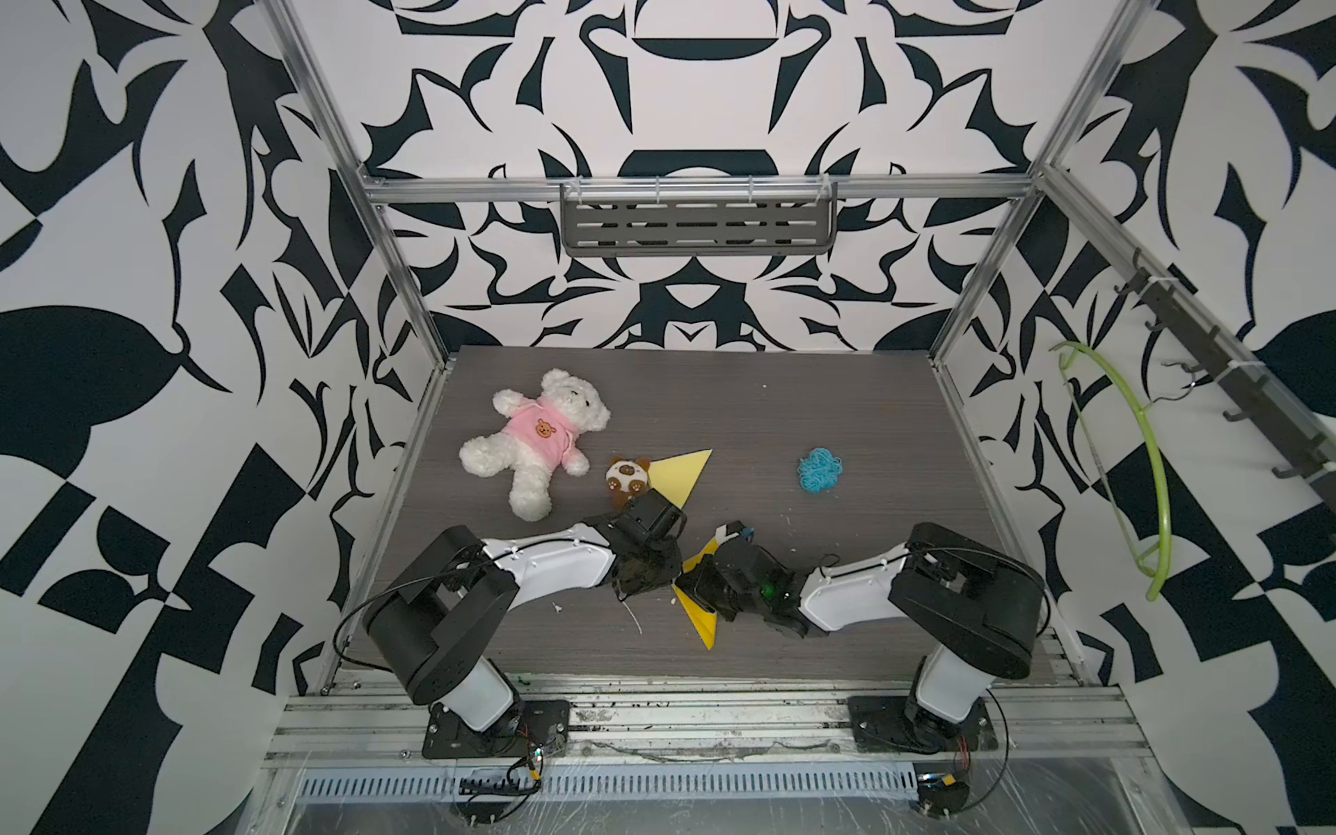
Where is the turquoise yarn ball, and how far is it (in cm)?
(819, 472), 99.9 cm
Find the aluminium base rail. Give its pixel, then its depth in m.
(615, 724), 0.763 m
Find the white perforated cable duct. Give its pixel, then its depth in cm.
(311, 785), 71.1 cm
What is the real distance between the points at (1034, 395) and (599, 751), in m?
0.94
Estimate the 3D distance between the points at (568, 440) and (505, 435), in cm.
11.4
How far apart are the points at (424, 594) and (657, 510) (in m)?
0.32
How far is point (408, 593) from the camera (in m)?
0.46
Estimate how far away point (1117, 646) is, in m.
0.80
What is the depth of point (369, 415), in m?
0.99
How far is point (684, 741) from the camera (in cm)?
74.6
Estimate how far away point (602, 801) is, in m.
0.70
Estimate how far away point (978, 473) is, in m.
1.09
